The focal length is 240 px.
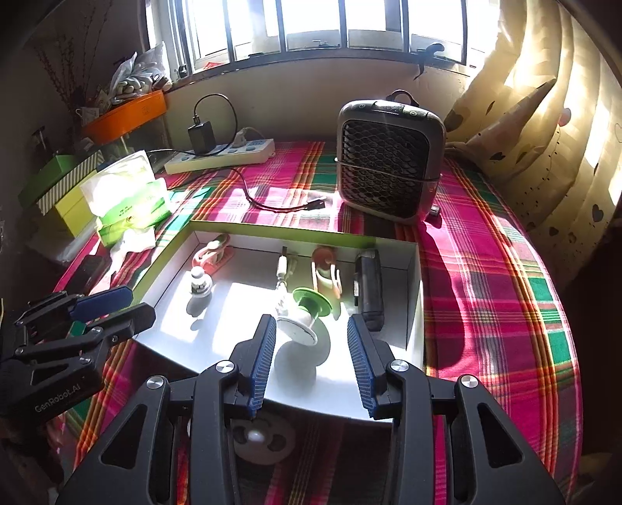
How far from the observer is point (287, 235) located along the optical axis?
0.23 metres

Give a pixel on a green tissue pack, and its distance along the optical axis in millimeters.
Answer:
[128, 202], 302 millimeters

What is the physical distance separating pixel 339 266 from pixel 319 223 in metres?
0.07

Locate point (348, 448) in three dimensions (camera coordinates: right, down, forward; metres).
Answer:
(0.026, 0.125, 0.121)

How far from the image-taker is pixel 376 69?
0.38m

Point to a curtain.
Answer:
[544,117]

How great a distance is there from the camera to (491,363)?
0.469 ft

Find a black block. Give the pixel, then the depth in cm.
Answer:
(367, 285), 18.0 cm

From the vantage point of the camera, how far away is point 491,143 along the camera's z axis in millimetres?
322

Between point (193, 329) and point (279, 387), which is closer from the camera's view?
point (279, 387)

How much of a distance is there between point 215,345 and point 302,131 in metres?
0.53

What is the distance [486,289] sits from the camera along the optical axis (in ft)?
0.64

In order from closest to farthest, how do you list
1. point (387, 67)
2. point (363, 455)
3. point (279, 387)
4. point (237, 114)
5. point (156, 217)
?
point (363, 455), point (279, 387), point (156, 217), point (387, 67), point (237, 114)

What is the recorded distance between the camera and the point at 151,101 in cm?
42.7

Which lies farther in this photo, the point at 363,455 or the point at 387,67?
the point at 387,67

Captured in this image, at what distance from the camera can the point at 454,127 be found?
370 millimetres

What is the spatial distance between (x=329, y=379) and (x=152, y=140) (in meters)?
0.74

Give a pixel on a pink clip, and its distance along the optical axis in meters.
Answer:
(213, 255), 0.226 meters

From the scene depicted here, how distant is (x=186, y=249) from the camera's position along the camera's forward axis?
0.818ft

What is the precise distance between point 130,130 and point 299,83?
441mm

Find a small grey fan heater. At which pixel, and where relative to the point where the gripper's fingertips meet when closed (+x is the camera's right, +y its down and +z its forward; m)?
[390, 155], offset (0.081, -0.142, 0.085)

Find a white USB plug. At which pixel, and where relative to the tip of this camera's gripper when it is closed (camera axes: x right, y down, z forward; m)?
[283,267], offset (-0.024, -0.030, 0.084)

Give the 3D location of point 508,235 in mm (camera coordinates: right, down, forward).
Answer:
(278, -35, 246)
